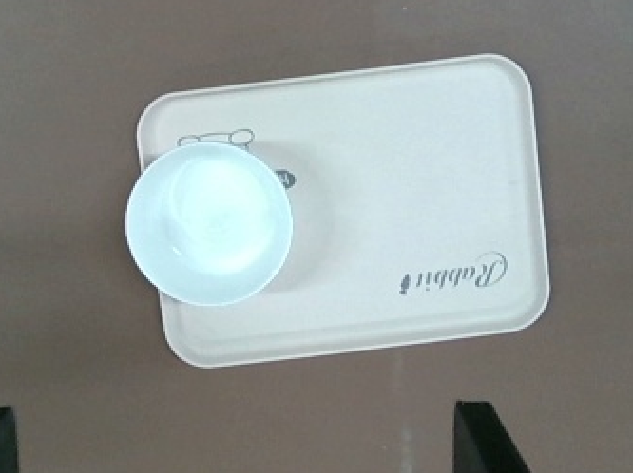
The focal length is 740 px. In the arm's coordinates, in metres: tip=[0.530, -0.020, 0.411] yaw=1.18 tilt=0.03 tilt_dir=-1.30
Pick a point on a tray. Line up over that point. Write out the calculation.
Tray: at (407, 160)
Where the gripper would land: (284, 162)
Offset right in the picture ≈ 0.096 m
Offset up in the picture ≈ 0.000 m
Picture right, in the arm's axes = (cos(yaw), sin(yaw)) = (cos(1.18), sin(1.18)) = (0.381, 0.925)
Picture up, in the arm's axes = (-sin(yaw), cos(yaw)) = (-0.925, 0.381)
Move = offset right × picture right + offset up × picture up = 0.096 × (0.381, 0.925) + 0.000 × (-0.925, 0.381) = (0.037, 0.089) m
New position = tip + move = (0.530, -0.020) + (0.037, 0.089) = (0.567, 0.069) m
Length of the move = √(0.037² + 0.089²) = 0.096 m
Lined up already (within 0.02 m)? 0.096 ≥ 0.02, so no
